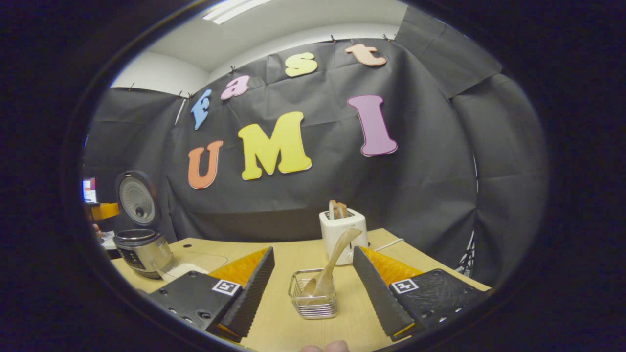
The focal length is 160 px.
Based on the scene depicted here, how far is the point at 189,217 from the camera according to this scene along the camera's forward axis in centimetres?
84.3

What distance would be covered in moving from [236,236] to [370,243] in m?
0.65

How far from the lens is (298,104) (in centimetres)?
67.8

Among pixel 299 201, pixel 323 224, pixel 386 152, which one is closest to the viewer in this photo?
pixel 323 224

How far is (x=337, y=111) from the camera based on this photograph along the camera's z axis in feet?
2.05

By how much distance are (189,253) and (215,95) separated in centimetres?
118.2

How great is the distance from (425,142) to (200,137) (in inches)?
50.40

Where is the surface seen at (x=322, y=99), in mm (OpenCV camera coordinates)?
(59, -488, 646)

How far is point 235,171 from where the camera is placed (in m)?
0.75

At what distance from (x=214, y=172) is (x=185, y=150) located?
1.455 feet

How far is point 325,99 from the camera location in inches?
25.30

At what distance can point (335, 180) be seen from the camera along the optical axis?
2.100 ft

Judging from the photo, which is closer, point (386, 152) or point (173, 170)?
point (386, 152)

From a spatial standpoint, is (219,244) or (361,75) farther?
(219,244)

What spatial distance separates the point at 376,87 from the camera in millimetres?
564

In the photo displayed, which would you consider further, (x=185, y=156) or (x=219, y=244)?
(x=185, y=156)

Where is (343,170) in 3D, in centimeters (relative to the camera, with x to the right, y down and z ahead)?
(13.4, -8.8, 62.8)

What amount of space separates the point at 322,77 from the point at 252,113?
43.5cm

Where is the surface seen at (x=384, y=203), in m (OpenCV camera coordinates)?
(0.315, 0.063, 0.631)

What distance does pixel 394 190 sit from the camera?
0.61 meters

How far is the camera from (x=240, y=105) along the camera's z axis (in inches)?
30.17

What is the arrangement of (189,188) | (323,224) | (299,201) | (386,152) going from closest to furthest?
(323,224)
(386,152)
(299,201)
(189,188)

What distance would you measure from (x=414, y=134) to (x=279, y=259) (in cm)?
78.6
